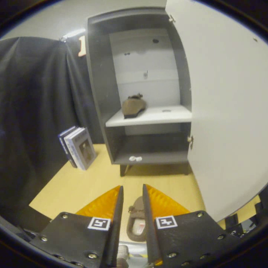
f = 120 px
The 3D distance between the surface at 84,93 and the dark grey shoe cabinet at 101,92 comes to 51.6 cm.
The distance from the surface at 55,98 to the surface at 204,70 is 94.5 cm.
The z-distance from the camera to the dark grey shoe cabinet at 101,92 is 42.1 cm.
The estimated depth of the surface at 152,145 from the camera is 64.4 cm.
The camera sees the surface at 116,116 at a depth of 52.6 cm.
